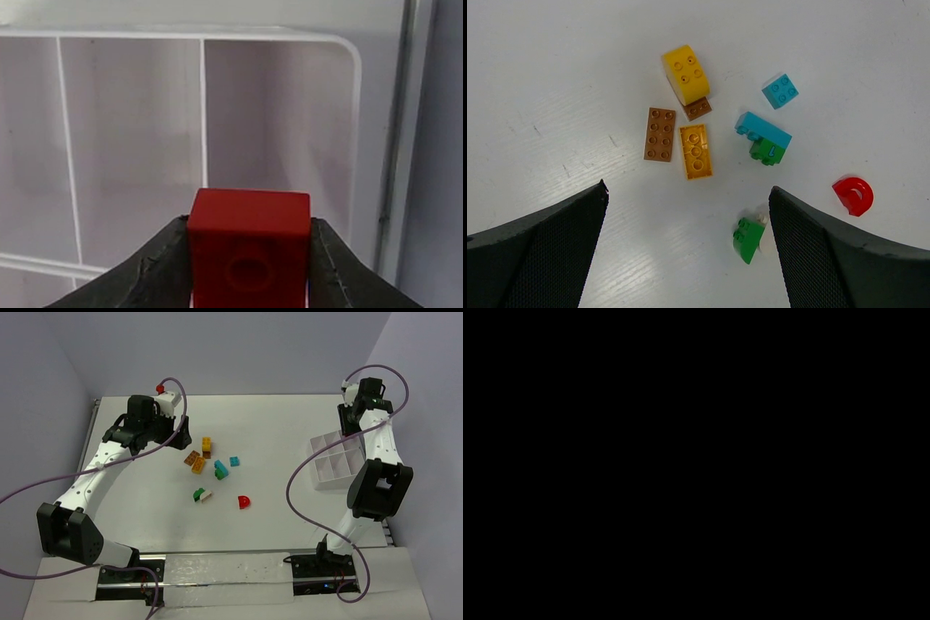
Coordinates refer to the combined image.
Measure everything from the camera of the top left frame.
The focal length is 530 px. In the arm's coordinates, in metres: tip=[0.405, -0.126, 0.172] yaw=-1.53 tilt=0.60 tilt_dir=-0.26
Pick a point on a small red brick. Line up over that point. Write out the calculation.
Small red brick: pixel (247, 255)
Spot straight below the gripper: (249, 228)
Gap right in the picture ≈ -0.003 m
Gap up in the picture ≈ 0.000 m
Picture right, in the arm's axes = (cos(yaw), sin(yaw)) = (cos(-1.53), sin(-1.53)) = (0.041, -0.999)
Picture up, in the arm's axes = (-sin(yaw), cos(yaw)) = (0.999, 0.041)
Move = gap right * picture right + gap up * picture up = -0.003 * (0.041, -0.999) + 0.000 * (0.999, 0.041) = (0.000, 0.003) m
Target = tip + move = (0.405, -0.126) + (0.000, 0.003) = (0.405, -0.123) m
Distance to move = sqrt(0.000^2 + 0.003^2) = 0.003 m
Lined up before moving (within 0.02 m)? 0.003 < 0.02, so yes
